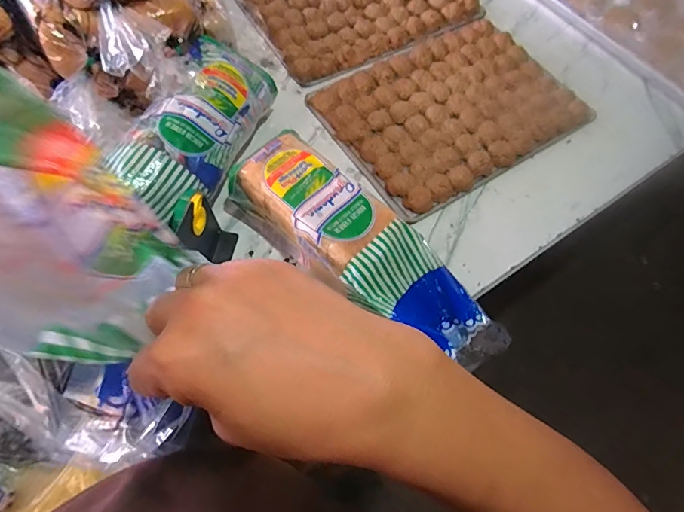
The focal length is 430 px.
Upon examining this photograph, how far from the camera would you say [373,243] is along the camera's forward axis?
0.560 m

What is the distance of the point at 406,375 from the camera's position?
16.7 cm

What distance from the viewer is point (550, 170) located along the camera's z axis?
76.3 centimetres

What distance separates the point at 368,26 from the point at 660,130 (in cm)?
59.4

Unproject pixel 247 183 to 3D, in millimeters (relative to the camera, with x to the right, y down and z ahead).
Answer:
(-136, -104, 623)

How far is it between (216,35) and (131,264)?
69.1 cm

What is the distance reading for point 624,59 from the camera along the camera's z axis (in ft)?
2.877

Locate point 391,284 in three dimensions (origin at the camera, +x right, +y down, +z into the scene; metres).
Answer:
(0.064, 0.037, 0.570)

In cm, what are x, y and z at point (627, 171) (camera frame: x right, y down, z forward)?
(50.1, -14.9, 76.2)

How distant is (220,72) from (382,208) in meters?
0.346

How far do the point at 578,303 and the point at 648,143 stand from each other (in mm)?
442

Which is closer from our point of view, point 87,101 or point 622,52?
point 87,101

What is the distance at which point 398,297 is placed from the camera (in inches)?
22.43

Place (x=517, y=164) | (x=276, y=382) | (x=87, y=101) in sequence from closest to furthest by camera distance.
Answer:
(x=276, y=382) < (x=87, y=101) < (x=517, y=164)

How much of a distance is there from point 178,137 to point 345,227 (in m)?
0.273

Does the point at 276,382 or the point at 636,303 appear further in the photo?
the point at 636,303

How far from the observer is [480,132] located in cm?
76.8

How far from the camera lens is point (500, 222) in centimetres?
71.3

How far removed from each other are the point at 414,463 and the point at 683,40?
3.487 ft

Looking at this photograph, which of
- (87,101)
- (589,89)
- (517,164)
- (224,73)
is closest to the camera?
(87,101)

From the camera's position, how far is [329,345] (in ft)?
0.541

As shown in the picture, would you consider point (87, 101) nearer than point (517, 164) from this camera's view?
Yes

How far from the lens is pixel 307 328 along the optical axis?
6.58 inches
